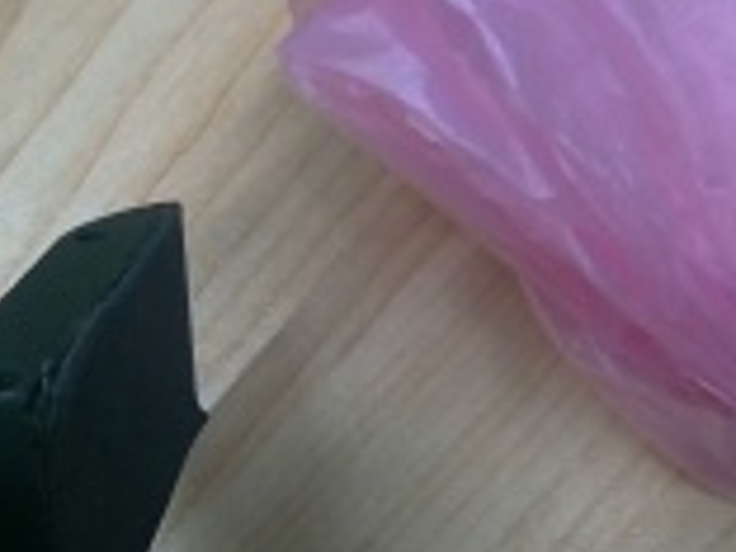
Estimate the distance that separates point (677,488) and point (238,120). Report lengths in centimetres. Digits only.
6.7
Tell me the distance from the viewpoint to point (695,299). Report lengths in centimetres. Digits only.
9.7
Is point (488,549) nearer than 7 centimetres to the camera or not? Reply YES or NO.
NO
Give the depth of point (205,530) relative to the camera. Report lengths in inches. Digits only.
4.1
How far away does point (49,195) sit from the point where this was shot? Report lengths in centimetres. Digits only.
12.4
